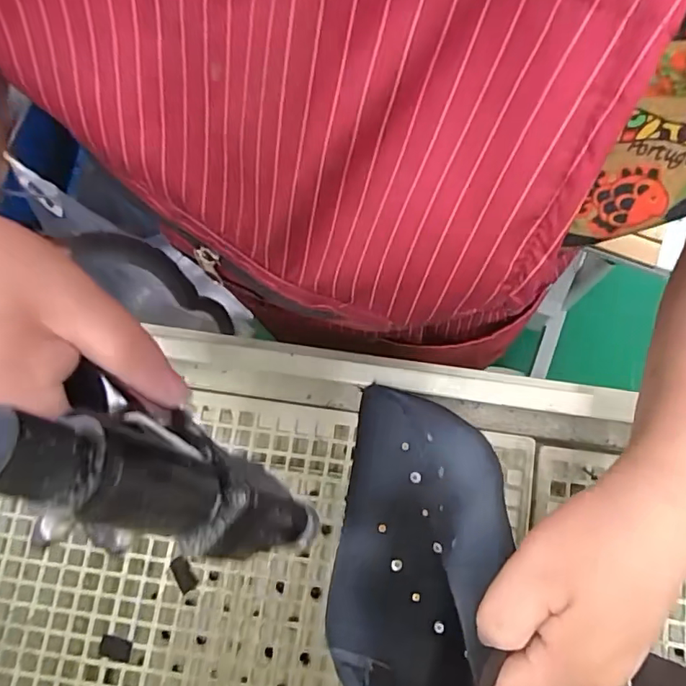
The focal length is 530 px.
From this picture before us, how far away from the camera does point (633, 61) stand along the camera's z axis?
0.120 metres

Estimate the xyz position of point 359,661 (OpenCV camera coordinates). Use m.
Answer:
(0.010, 0.201, 0.318)

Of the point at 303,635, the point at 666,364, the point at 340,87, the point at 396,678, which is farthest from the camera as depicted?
the point at 303,635

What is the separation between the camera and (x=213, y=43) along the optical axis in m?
0.168

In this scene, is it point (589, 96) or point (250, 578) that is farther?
point (250, 578)

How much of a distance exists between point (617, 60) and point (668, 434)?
0.148 meters

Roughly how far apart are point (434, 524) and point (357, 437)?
0.078m

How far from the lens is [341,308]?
0.725ft

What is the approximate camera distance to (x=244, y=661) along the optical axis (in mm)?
420

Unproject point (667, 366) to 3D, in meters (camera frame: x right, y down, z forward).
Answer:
(0.144, 0.011, 0.226)

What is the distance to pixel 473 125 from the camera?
146 millimetres

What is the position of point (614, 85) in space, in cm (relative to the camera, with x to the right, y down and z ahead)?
(6.4, -6.0, 12.4)

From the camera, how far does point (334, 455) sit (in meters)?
0.363

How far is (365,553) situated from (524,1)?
0.304 meters

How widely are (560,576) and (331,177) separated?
169 mm

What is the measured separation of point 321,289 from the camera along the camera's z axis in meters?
0.213

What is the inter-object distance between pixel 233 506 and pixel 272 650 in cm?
31.8

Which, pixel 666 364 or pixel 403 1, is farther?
pixel 666 364

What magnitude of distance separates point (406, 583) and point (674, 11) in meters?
0.316

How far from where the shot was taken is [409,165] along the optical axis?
0.537ft

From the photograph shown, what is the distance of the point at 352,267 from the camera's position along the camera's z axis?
19.6cm

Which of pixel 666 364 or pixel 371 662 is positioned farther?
pixel 371 662

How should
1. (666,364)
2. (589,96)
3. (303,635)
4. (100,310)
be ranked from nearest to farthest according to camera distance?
1. (589,96)
2. (100,310)
3. (666,364)
4. (303,635)
